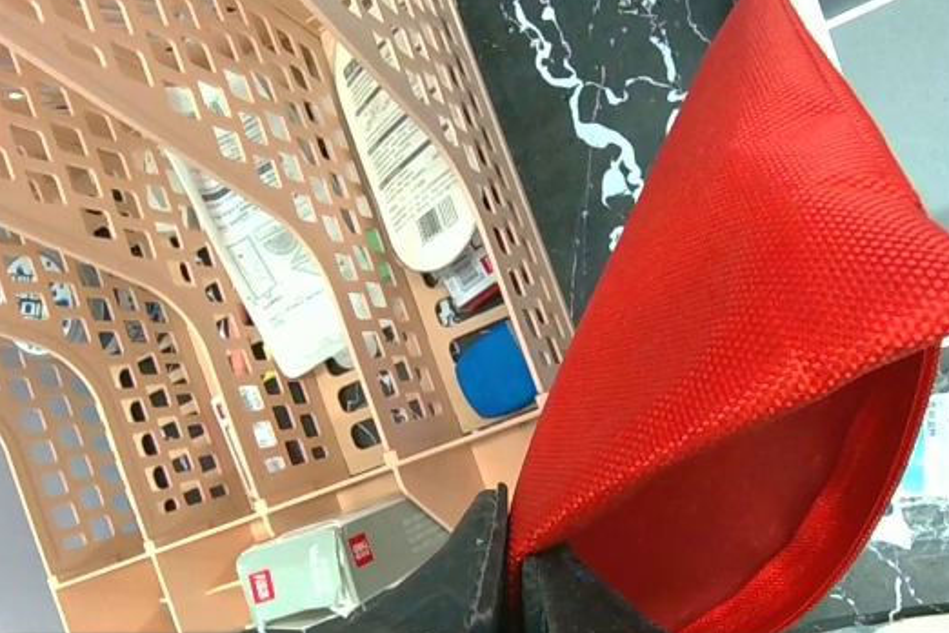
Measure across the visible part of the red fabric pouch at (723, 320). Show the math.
Real span ≈ 6.1 cm
Edge pixels: (610, 265), (920, 417)
Span in the image = sqrt((920 - 610)^2 + (417 - 265)^2) = 345 px
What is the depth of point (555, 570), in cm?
9.8
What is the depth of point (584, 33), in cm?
37.2
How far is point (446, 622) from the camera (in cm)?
8.1
